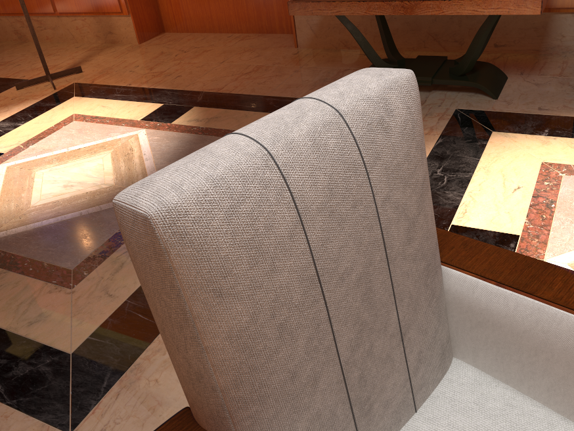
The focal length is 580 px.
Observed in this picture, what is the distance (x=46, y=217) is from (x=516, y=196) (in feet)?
6.69

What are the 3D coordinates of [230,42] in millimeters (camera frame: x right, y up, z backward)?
(-451, 1390, -4618)

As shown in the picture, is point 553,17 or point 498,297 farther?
point 553,17

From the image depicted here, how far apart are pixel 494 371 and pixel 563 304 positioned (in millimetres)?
240

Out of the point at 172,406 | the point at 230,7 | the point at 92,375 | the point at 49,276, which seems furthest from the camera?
the point at 230,7

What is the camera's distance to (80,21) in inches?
201

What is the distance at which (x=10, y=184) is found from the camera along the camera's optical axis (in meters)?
2.99

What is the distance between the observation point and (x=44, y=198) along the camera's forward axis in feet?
9.22

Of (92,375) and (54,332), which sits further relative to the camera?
(54,332)

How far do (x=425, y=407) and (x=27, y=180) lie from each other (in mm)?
2542

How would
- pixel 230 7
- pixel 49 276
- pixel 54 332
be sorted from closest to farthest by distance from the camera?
1. pixel 54 332
2. pixel 49 276
3. pixel 230 7

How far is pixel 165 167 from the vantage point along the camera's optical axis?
0.79 m

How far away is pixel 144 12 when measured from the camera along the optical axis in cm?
493

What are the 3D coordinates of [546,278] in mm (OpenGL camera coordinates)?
(459, -111, -1040)

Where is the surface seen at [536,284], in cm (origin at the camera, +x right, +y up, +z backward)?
(44, -12, -103)

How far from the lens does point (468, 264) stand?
3.65ft

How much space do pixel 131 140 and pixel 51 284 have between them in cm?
123

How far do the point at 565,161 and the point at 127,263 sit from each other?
6.09 feet

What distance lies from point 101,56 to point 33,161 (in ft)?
6.18

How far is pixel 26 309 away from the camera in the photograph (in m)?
2.11

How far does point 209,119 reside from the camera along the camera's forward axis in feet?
11.0

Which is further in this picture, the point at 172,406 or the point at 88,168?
the point at 88,168

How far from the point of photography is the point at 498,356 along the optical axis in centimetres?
112
